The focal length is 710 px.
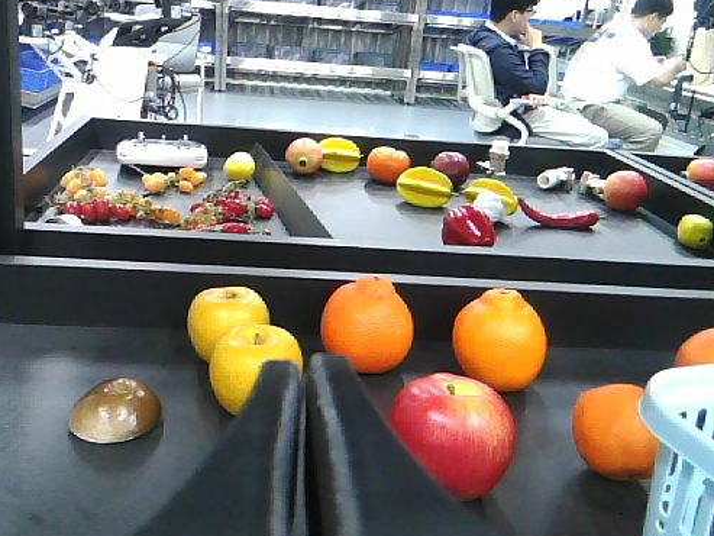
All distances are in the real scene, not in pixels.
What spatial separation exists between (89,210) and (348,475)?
1.069 m

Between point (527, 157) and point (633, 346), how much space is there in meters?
0.821

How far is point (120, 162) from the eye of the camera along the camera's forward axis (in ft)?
4.406

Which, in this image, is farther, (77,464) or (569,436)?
(569,436)

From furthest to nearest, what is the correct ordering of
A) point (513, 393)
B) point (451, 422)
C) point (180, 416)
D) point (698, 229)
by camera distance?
point (698, 229)
point (513, 393)
point (180, 416)
point (451, 422)

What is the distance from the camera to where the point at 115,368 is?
2.222 feet

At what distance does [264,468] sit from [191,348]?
680 millimetres

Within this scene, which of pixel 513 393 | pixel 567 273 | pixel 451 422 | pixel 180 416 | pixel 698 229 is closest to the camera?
pixel 451 422

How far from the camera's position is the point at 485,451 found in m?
0.532

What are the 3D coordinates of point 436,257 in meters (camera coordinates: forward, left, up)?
(0.901, -0.101, 0.014)

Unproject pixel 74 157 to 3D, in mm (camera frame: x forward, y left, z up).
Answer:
(1328, 542, 212)

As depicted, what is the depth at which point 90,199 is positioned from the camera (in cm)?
111.7

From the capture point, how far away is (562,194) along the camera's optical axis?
1.518 meters

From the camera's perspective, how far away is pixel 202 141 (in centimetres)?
150.6

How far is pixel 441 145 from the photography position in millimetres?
1577

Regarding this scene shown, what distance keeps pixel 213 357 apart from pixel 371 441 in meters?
0.557

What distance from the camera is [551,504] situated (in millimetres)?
577

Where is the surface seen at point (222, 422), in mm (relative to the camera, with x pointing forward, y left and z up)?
(616, 116, -133)

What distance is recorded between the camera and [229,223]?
3.290 feet

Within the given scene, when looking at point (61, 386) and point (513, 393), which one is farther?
point (513, 393)

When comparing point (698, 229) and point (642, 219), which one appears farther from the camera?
point (642, 219)

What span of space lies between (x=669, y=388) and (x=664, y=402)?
0.027 meters

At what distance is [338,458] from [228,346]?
54.9 centimetres
